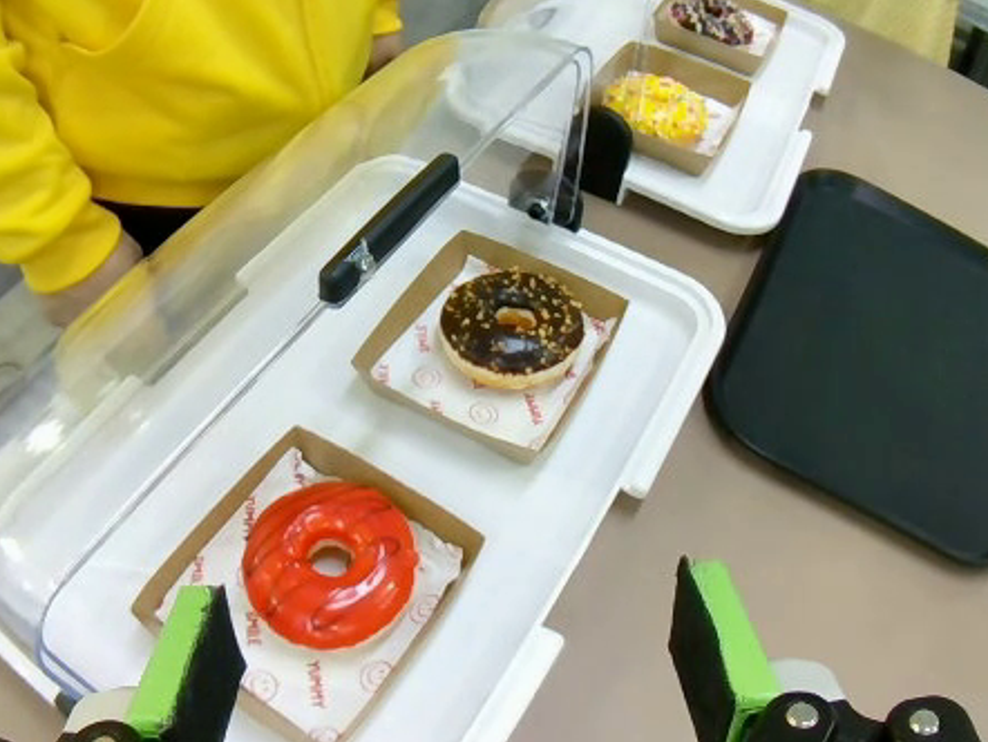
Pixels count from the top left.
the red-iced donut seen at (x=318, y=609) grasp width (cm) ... 8.8
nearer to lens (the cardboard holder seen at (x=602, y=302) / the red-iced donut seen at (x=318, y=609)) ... red-iced donut
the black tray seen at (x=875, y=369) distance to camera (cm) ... 52.8
